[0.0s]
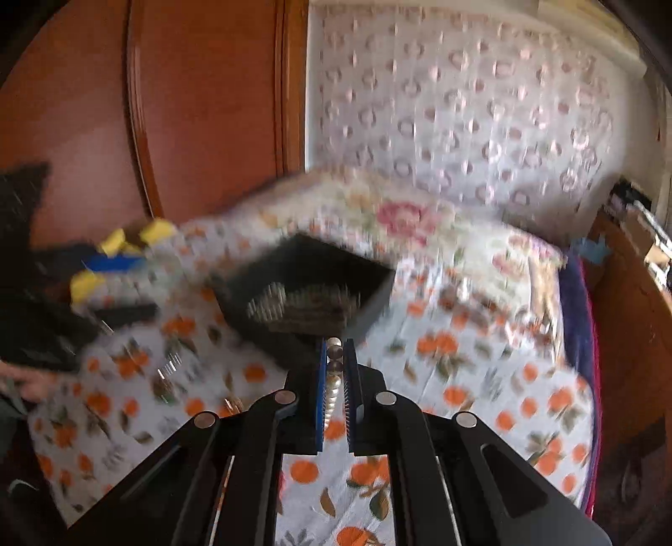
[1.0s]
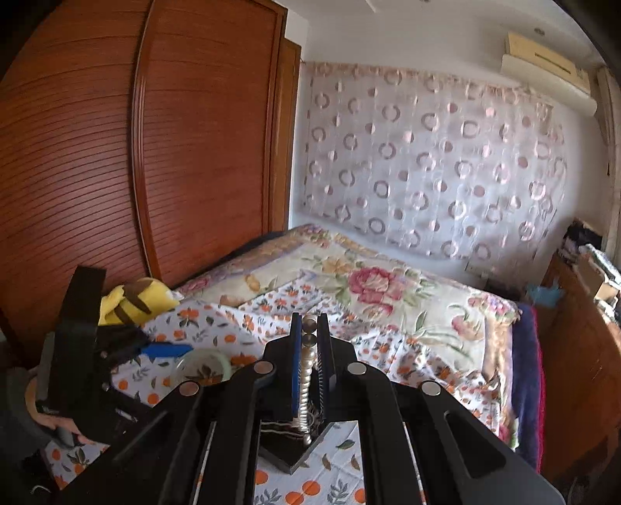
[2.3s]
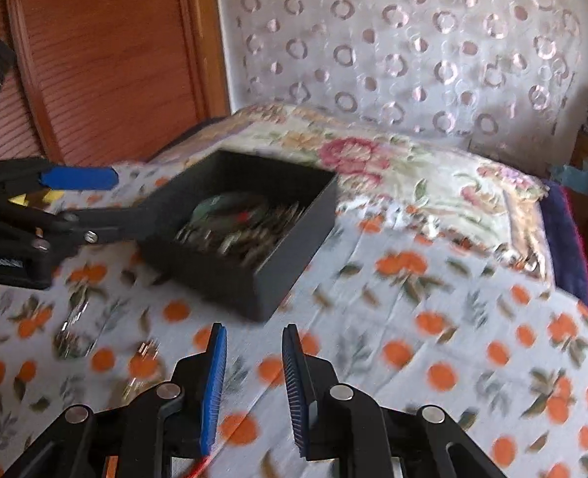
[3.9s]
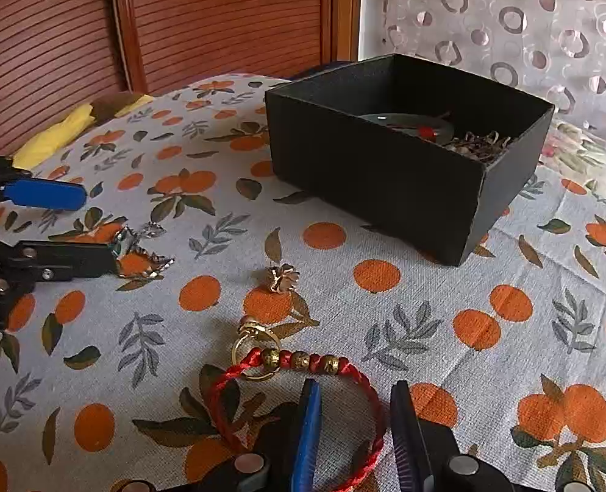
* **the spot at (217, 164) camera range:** 10.0 inches
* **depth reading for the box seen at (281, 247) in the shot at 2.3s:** 7.1 inches
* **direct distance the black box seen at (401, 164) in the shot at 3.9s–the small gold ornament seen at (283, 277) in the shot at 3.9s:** 2.8 inches
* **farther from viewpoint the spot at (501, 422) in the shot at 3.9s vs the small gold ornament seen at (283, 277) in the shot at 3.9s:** the small gold ornament seen at (283, 277) in the shot at 3.9s
